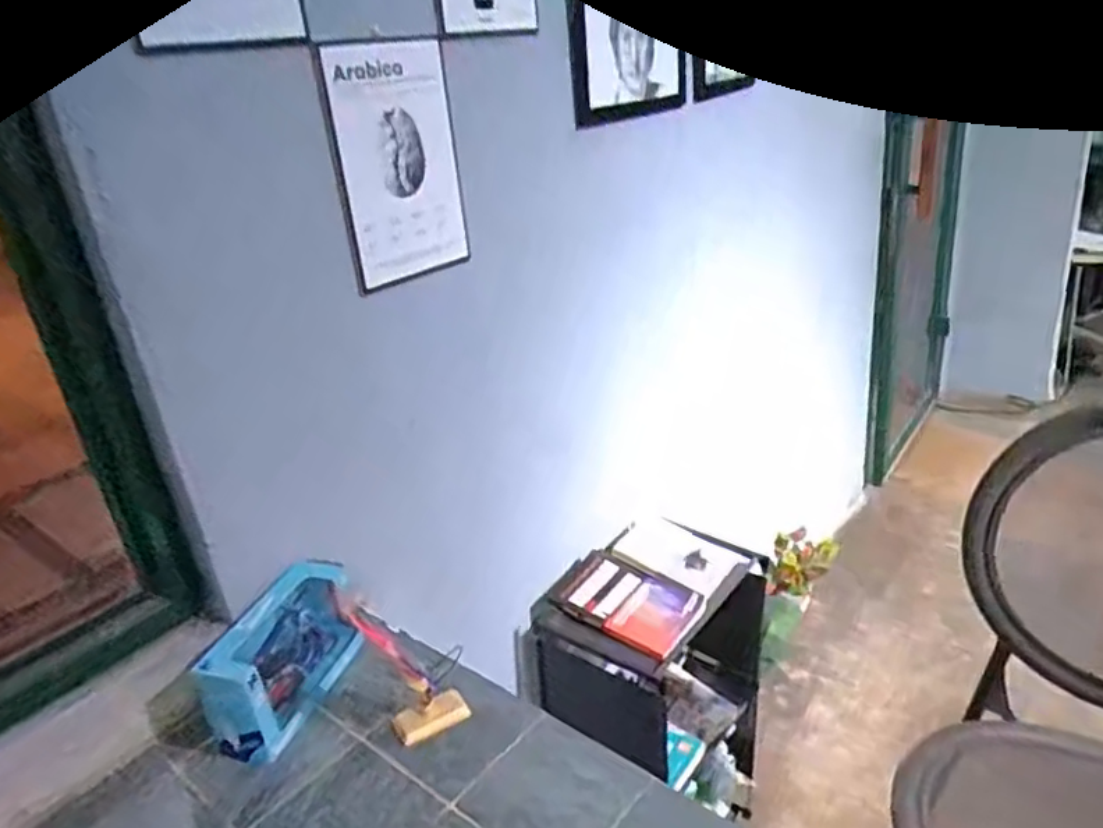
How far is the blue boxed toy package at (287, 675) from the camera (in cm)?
92.9
